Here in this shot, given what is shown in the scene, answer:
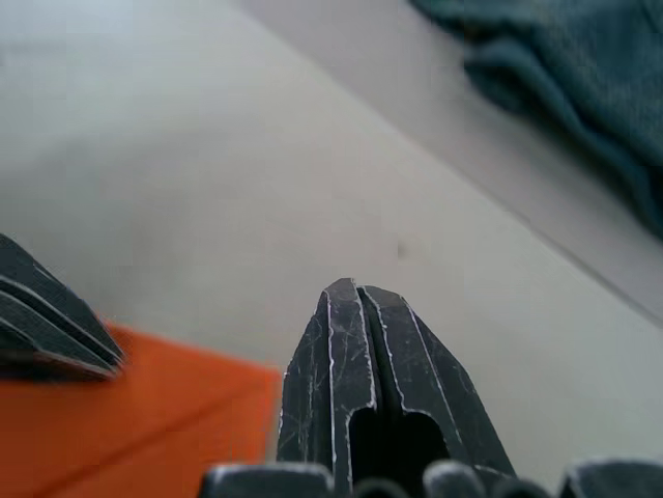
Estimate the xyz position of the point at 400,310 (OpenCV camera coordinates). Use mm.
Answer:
(13, 12, 76)

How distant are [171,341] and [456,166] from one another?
15.7 cm

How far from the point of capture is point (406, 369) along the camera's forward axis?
0.206ft

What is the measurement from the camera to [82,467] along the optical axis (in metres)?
0.095

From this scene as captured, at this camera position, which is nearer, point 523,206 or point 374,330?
point 374,330

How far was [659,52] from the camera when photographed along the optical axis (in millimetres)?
232

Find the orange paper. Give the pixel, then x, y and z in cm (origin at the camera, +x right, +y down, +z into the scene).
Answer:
(156,415), at (-4.4, 4.3, 10.1)

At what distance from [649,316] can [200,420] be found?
18.1 centimetres

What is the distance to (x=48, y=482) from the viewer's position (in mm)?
92

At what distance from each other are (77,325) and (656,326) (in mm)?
211

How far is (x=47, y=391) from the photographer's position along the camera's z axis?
0.331 feet

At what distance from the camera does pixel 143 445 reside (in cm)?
9.9

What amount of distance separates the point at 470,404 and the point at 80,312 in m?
0.097

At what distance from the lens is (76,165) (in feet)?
0.495

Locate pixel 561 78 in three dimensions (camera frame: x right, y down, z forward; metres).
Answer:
(0.136, -0.098, 0.235)

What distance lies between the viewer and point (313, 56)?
24.7cm

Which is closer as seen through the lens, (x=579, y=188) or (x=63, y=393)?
(x=63, y=393)

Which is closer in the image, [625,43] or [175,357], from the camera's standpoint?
[175,357]
